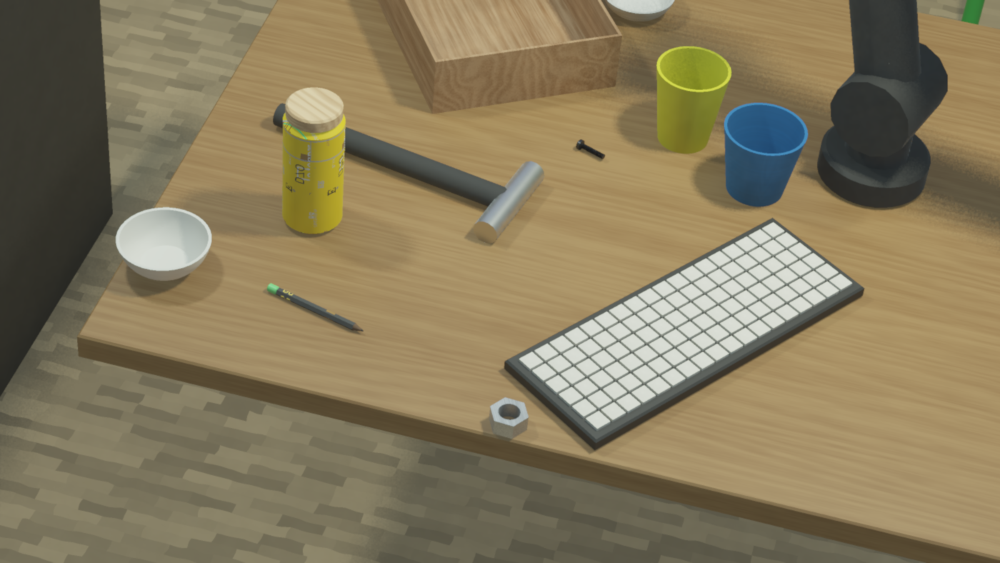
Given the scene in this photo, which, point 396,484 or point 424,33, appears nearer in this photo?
point 424,33

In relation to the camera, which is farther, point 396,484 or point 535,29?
point 396,484

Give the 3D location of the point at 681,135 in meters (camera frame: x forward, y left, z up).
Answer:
(2.320, -0.191, 0.154)

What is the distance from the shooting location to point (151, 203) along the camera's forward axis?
3157 millimetres

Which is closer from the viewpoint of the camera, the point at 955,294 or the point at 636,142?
the point at 955,294

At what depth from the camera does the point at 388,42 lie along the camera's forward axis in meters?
2.447

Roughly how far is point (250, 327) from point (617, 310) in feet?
1.158

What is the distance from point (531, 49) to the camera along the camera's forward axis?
234.3cm

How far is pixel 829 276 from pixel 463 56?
0.453 metres

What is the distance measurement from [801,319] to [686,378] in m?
0.148

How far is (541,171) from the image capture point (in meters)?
2.269

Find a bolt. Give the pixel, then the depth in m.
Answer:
(588, 148), 2.322 m

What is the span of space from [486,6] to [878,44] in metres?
0.506

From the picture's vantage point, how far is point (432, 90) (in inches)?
92.23

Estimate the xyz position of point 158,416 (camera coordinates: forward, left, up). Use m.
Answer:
(2.853, 0.442, -0.174)

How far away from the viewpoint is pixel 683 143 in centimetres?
232.9

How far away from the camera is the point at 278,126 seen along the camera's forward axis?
2.313 meters

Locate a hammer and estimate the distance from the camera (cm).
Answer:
(448, 178), 224.8 cm

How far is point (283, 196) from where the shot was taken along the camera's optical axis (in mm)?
2186
